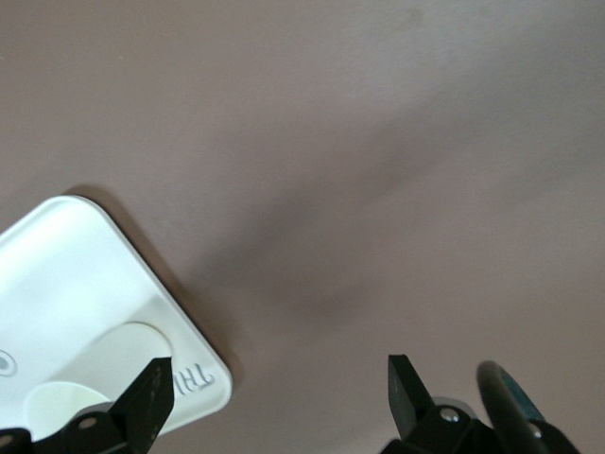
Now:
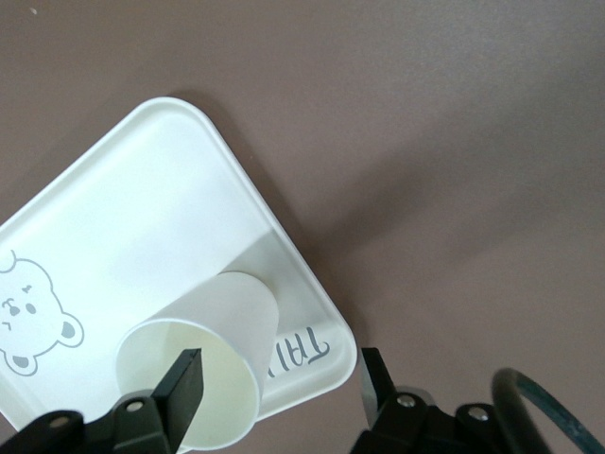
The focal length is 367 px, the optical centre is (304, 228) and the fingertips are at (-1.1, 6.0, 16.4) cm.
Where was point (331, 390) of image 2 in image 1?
[216, 411]
